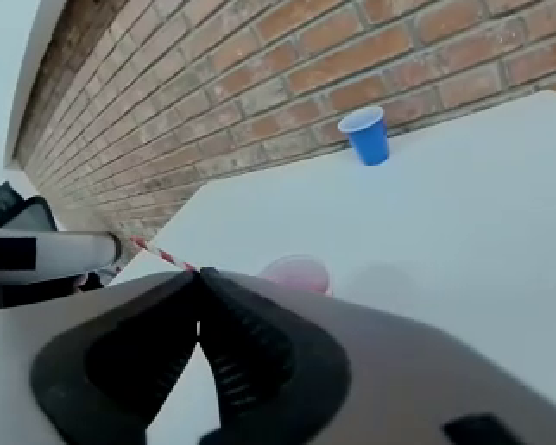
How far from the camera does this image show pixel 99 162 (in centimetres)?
99.6

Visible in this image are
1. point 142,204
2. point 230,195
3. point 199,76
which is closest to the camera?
point 199,76

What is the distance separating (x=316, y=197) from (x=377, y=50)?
27.8cm

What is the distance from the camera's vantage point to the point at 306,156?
59.5 cm

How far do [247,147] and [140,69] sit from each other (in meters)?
0.382

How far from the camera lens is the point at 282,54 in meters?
0.441

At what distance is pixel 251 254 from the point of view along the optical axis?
437 mm

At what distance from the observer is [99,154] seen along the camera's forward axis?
947 mm

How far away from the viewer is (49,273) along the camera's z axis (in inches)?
5.04

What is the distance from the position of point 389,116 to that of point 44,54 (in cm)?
115.6

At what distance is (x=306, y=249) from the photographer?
392mm

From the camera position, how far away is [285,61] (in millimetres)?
450

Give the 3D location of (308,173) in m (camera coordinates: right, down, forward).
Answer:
(0.064, -0.099, 0.547)

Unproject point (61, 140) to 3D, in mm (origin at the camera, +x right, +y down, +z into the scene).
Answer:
(-1151, -378, 1030)

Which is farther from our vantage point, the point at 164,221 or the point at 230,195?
the point at 164,221

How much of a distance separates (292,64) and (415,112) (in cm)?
25.0

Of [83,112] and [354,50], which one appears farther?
[83,112]

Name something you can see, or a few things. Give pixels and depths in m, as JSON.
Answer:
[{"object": "blue cup", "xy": [366, 135], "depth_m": 0.408}]
